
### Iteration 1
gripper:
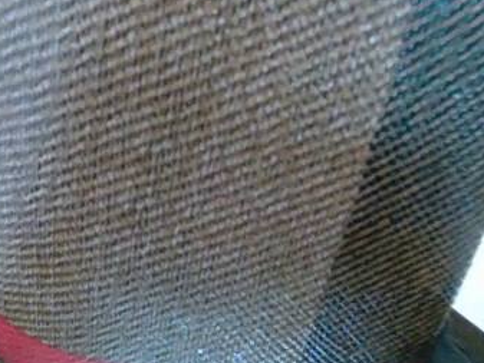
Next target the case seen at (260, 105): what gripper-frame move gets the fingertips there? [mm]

6 to the right / 47 up / 17 back


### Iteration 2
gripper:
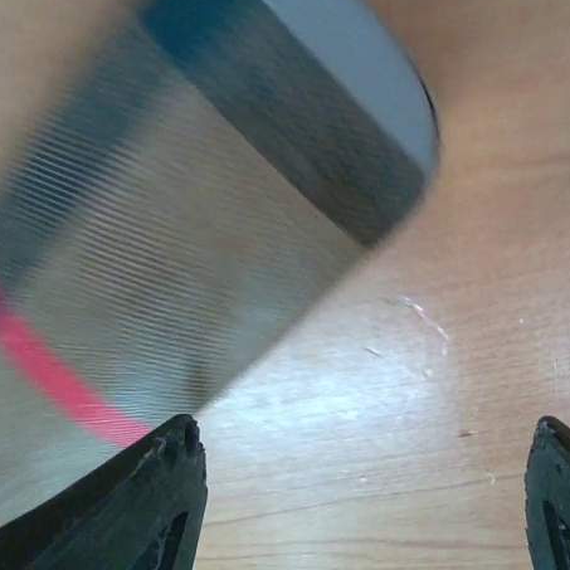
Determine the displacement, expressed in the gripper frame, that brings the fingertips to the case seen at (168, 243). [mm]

49 to the left / 21 up / 41 forward

